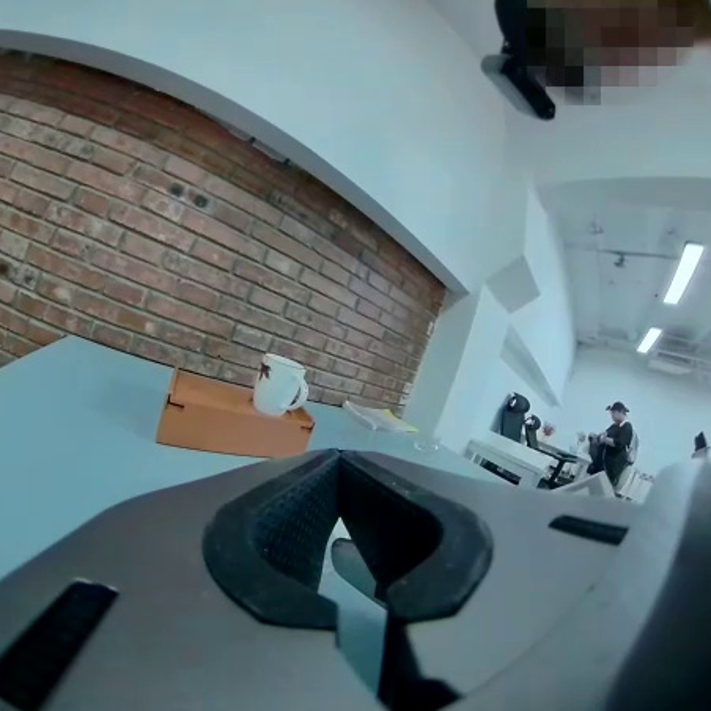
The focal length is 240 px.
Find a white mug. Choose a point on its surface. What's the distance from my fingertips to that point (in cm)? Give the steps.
Where the fingertips would meet: at (347, 447), depth ≈ 11.0 cm
White mug: at (280, 384), depth ≈ 36.2 cm
Forward = object depth − fingertip depth = 36.2 − 11.0 = 25.2 cm
Right of the fingertips ≈ -8.7 cm
Down from the fingertips ≈ 1.9 cm
Distance = √(forward² + right² + down²) = √(25.2² + (-8.7)² + 1.9²) = 26.7 cm
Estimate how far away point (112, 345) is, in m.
0.473
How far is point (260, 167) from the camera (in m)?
0.579
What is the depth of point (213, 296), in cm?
58.8
